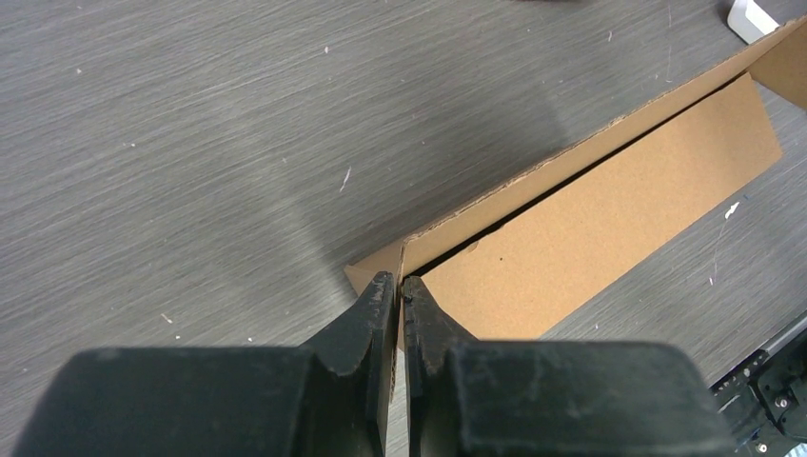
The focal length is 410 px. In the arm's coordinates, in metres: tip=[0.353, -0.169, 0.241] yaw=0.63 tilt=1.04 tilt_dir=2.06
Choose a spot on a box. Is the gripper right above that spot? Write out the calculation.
Box: at (522, 254)
Spot straight below the gripper: (342, 287)
Offset right in the image ≈ 0.069 m
Offset up in the image ≈ 0.014 m
Image right, in the arm's axes = (cos(yaw), sin(yaw)) = (cos(0.63), sin(0.63)) = (0.808, 0.589)
Image up, in the arm's axes = (-sin(yaw), cos(yaw)) = (-0.589, 0.808)
Move = offset right * image right + offset up * image up = 0.069 * (0.808, 0.589) + 0.014 * (-0.589, 0.808) = (0.048, 0.052) m
Goal = tip + move = (0.353, -0.169) + (0.048, 0.052) = (0.401, -0.117) m
Distance to move = sqrt(0.048^2 + 0.052^2) = 0.071 m
Lined up (within 0.02 m)? 0.071 >= 0.02, so no
